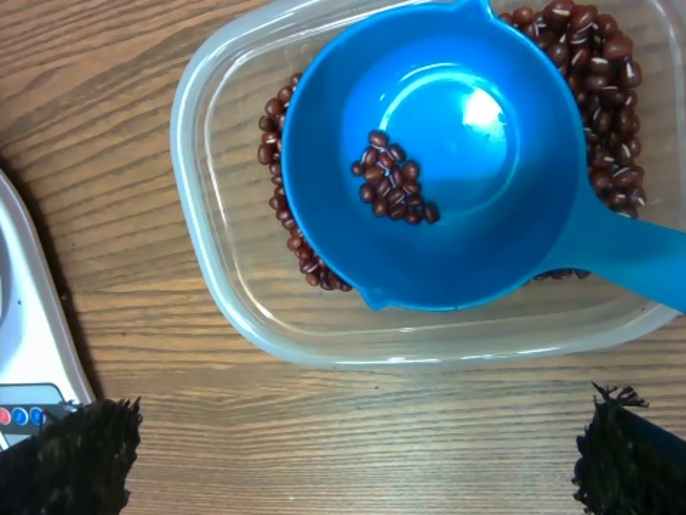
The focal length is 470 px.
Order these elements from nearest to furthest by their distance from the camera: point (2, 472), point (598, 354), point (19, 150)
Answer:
1. point (2, 472)
2. point (598, 354)
3. point (19, 150)

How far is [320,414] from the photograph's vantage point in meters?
0.254

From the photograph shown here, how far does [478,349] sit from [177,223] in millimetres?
172

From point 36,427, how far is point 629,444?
13.08 inches

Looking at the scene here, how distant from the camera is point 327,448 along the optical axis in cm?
25.9

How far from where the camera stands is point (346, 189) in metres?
0.173

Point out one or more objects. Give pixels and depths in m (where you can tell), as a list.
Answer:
- clear plastic tub (220,272)
- blue handled scoop (485,129): 0.157 m

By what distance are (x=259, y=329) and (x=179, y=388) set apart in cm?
14.3

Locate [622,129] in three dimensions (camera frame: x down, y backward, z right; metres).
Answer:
(-0.040, -0.139, 0.087)

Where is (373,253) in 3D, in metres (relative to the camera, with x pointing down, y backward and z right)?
(-0.001, -0.165, 0.011)

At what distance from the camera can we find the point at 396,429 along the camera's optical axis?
243mm

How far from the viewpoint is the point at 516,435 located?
22.5 cm

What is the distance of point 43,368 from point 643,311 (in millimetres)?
300

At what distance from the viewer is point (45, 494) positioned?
0.233 feet

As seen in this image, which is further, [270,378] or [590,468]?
[270,378]

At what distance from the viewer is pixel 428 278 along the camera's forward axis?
0.157m

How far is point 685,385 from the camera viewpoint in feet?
0.642

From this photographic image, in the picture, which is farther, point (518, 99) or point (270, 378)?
point (270, 378)
